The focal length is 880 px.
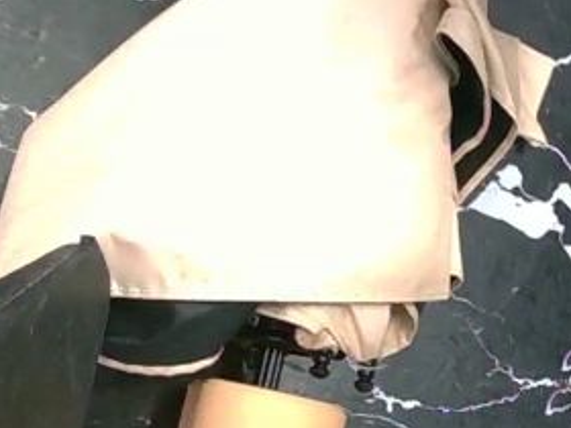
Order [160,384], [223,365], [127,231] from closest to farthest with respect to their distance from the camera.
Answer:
1. [127,231]
2. [223,365]
3. [160,384]

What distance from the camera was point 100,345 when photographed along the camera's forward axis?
0.512ft

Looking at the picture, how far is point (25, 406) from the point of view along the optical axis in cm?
12.0

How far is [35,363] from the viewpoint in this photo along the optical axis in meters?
0.12

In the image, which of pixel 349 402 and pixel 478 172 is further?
pixel 349 402

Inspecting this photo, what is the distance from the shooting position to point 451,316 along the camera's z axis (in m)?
0.23

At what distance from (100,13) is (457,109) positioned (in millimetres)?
84

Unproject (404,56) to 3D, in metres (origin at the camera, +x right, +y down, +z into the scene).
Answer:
(0.022, -0.029, 0.161)

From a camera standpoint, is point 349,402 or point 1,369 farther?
point 349,402

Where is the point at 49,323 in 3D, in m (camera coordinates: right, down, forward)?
(-0.033, 0.015, 0.129)

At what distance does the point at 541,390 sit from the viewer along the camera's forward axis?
239mm

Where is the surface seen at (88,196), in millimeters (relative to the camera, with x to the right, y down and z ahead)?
(-34, -3, 158)

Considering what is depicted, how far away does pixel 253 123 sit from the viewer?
0.16m

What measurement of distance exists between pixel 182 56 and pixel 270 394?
2.44 inches

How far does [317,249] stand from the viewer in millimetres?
155

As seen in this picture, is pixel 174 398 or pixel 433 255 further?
pixel 174 398

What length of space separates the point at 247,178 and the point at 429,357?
0.09m

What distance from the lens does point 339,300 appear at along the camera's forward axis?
157 mm

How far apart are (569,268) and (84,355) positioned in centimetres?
15.2

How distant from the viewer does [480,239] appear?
0.24 meters

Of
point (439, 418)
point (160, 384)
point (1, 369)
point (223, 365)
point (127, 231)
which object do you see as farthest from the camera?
point (439, 418)

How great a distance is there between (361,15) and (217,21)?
1.04 inches
